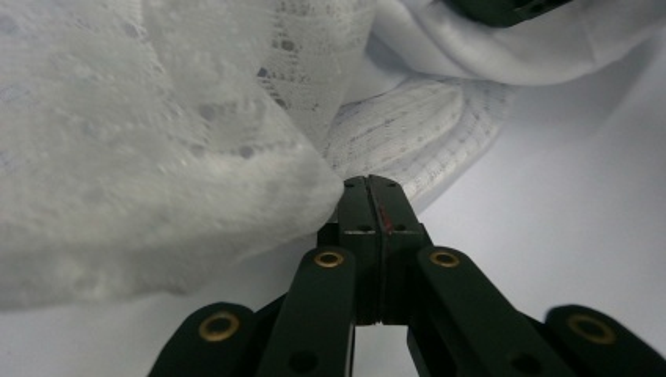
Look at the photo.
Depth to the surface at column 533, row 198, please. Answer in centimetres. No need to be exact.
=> 14 centimeters
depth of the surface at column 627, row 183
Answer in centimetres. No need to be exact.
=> 15 centimeters
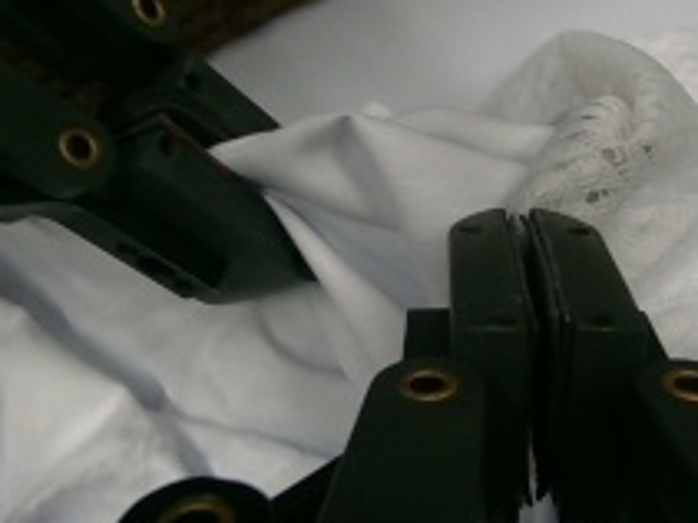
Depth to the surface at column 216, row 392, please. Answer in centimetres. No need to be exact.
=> 20 centimeters
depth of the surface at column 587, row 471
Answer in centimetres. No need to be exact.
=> 8 centimeters
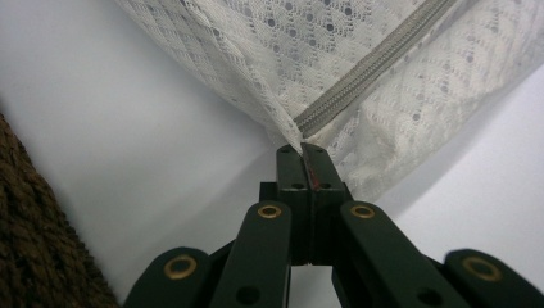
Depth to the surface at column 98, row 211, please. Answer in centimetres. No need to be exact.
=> 11 centimeters
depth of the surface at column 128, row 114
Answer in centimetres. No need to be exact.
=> 12 centimeters
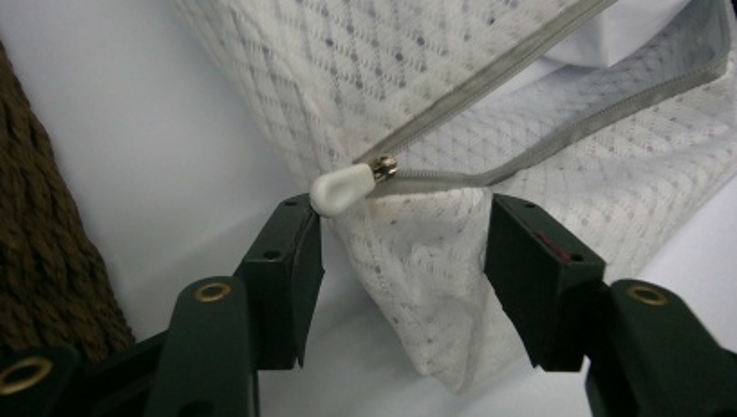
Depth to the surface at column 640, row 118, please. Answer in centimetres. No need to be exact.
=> 15 centimeters
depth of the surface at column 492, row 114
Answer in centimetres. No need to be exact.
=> 16 centimeters
